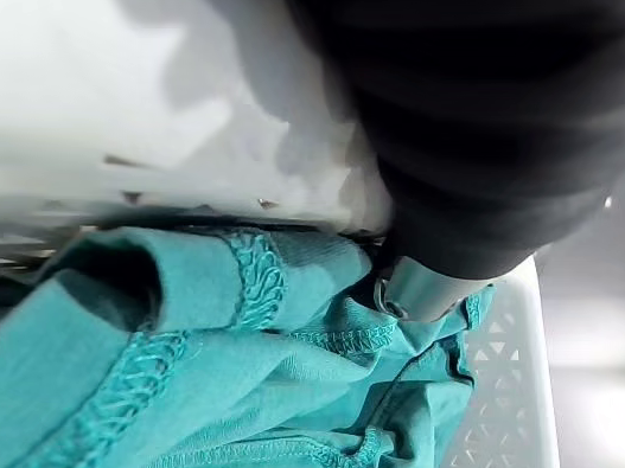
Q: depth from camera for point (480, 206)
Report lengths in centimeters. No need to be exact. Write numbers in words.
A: seven centimetres
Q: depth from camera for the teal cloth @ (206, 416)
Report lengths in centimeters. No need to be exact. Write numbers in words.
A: six centimetres
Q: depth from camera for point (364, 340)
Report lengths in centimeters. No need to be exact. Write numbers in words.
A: ten centimetres
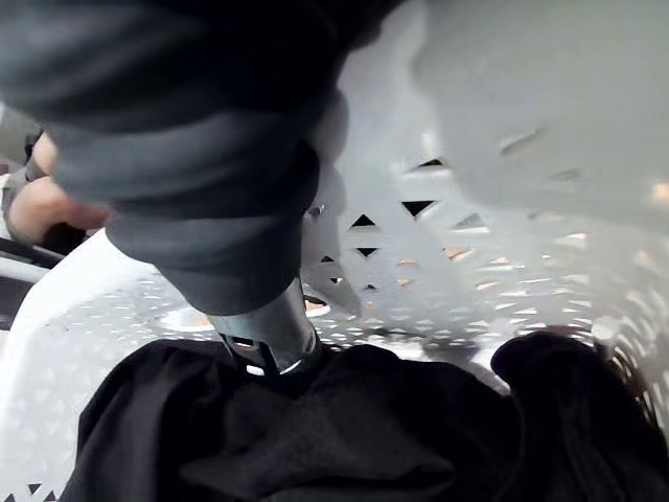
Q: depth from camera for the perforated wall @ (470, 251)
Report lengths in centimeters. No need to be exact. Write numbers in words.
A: nine centimetres
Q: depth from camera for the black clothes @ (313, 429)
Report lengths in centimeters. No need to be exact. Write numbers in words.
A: eleven centimetres
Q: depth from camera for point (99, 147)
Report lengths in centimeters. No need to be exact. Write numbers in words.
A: five centimetres
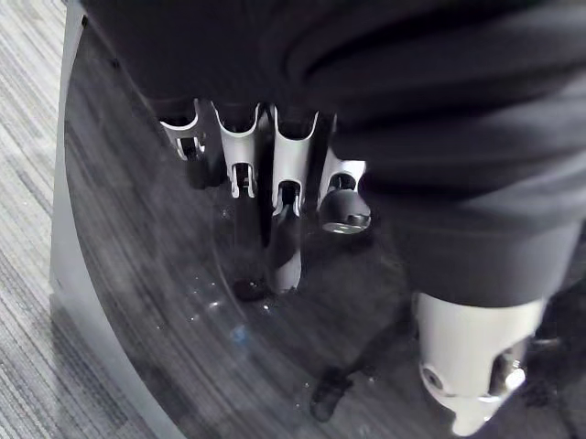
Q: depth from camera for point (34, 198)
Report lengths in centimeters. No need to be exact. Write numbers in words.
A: fifty-seven centimetres
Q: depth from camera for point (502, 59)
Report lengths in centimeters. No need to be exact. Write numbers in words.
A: four centimetres
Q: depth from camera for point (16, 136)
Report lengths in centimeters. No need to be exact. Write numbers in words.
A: sixty-one centimetres
